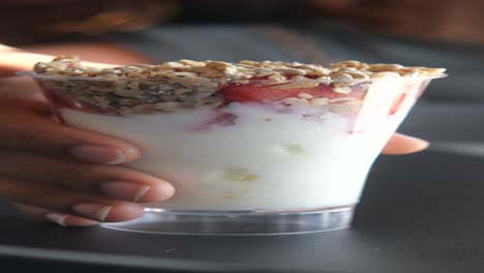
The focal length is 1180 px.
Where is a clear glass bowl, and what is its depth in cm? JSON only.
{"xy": [244, 144], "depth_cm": 31.0}
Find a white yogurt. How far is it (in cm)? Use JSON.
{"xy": [256, 153], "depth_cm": 31.2}
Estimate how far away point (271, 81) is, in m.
0.298
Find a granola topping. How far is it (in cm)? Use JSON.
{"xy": [205, 81], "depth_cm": 29.5}
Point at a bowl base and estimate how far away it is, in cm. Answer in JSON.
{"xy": [238, 222], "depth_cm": 31.7}
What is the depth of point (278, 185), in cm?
31.8
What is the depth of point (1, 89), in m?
0.379
